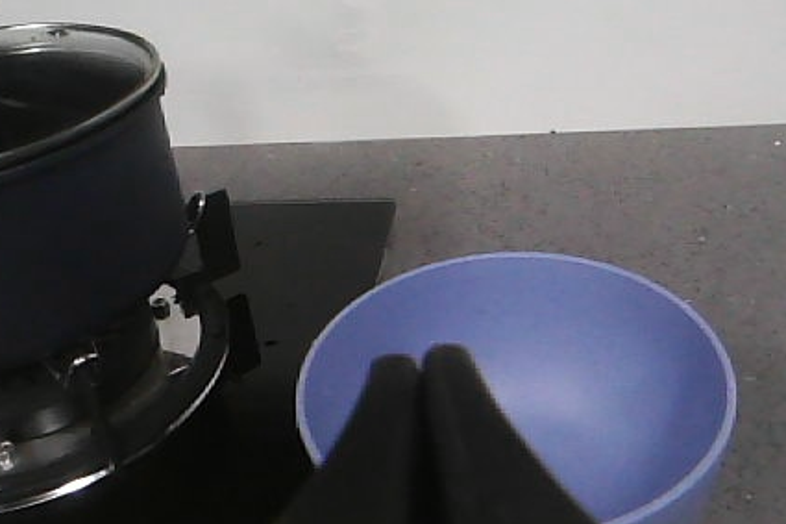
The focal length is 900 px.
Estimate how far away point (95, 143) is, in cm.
34.2
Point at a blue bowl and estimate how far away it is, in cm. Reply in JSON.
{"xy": [611, 376], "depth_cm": 36.8}
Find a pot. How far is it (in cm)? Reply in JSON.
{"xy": [6, 213], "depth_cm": 32.5}
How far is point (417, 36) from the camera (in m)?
0.634
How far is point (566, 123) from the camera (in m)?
0.660
